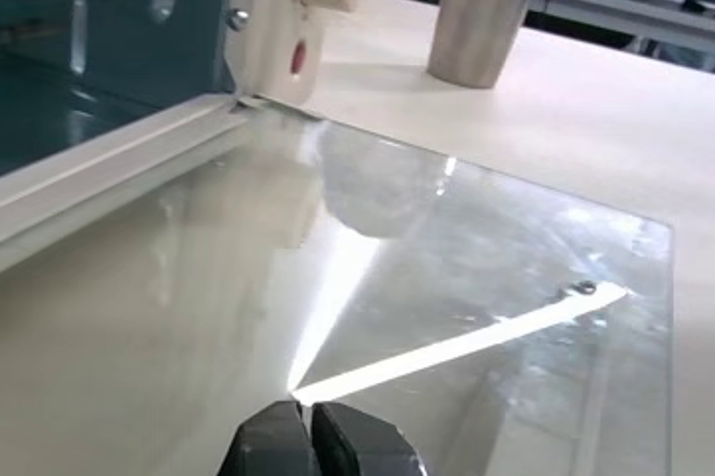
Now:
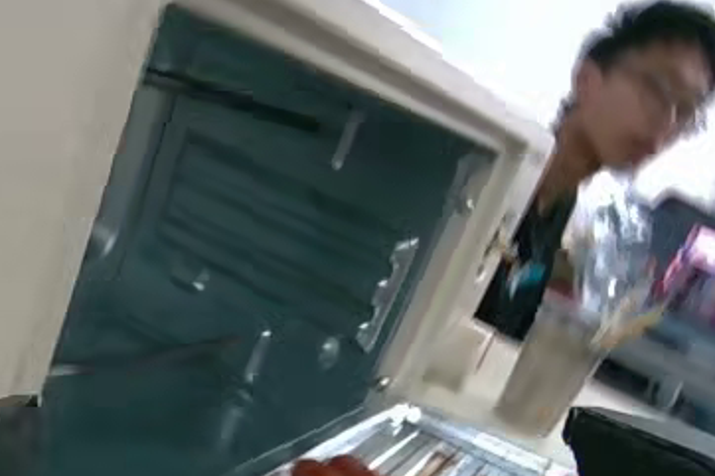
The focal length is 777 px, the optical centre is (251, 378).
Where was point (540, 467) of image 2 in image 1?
[470, 137]
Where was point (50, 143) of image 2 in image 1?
out of view
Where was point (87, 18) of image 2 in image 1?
out of view
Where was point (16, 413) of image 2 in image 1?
on the gripper
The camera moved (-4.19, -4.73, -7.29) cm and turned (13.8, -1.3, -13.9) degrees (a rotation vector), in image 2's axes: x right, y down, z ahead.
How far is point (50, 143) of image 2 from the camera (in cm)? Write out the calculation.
Match in image 1: out of view, so can't triangulate
Depth by eye ≈ 14.0 cm
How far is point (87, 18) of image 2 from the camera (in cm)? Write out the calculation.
Match in image 1: out of view, so can't triangulate
Depth by eye ≈ 13.4 cm
